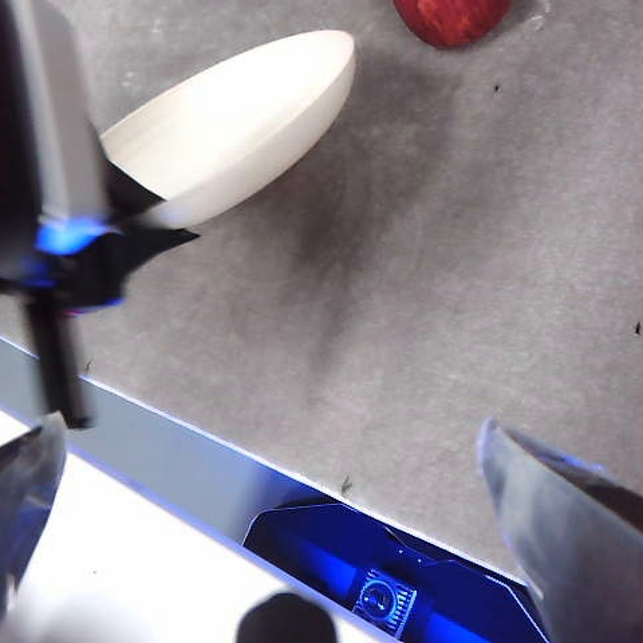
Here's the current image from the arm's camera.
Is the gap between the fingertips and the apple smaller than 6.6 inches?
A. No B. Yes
A
